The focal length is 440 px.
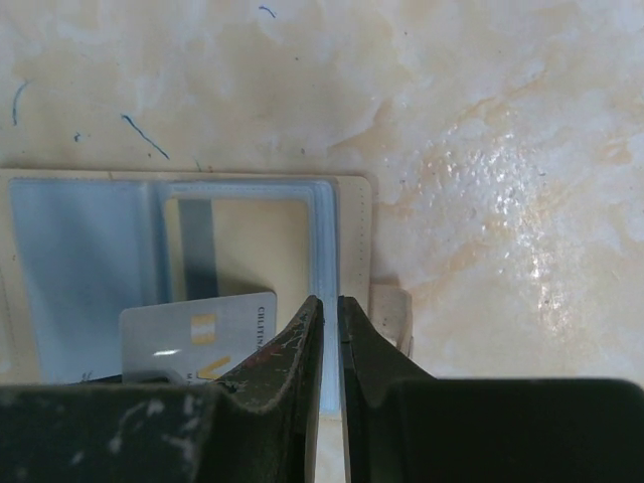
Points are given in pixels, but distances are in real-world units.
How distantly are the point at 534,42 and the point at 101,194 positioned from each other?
169 millimetres

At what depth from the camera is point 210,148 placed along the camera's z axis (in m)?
0.168

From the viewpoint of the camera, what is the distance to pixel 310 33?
153mm

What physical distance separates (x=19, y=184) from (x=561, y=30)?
212 millimetres

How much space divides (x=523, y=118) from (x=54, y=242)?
0.190 metres

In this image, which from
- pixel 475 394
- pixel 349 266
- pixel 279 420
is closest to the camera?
pixel 475 394

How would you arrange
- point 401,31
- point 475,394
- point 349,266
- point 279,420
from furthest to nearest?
point 349,266
point 401,31
point 279,420
point 475,394

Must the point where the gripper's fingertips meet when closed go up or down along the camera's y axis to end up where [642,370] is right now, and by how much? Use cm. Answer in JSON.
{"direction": "down", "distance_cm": 2.7}

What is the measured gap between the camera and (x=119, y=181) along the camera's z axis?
0.573 ft

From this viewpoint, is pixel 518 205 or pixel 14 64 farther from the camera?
pixel 14 64

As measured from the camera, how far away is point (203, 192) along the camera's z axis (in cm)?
17.0

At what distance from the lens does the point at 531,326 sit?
0.161 metres

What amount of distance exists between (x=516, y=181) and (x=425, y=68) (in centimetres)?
5.1

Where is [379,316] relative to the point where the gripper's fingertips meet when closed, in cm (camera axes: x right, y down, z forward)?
(1.9, 0.8, 2.1)

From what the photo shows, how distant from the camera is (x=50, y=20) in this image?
169mm

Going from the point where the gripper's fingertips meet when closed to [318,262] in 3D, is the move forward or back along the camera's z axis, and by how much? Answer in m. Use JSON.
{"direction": "forward", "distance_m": 0.019}

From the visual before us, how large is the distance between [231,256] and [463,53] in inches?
4.39

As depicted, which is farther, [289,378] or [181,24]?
[181,24]

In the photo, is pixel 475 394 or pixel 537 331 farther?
pixel 537 331

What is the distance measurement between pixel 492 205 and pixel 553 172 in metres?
0.023

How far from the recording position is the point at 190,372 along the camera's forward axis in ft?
0.511

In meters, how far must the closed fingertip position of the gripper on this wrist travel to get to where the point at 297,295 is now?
0.026

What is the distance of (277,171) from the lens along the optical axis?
16.5 centimetres

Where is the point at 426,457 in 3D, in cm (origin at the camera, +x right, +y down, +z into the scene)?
(0.8, 1.6, 3.2)

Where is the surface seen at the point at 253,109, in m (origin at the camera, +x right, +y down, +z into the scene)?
(-0.025, -0.049, 0.162)

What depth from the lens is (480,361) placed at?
0.548 ft

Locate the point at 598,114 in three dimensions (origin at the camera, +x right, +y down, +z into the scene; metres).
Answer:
(0.093, -0.043, 0.141)
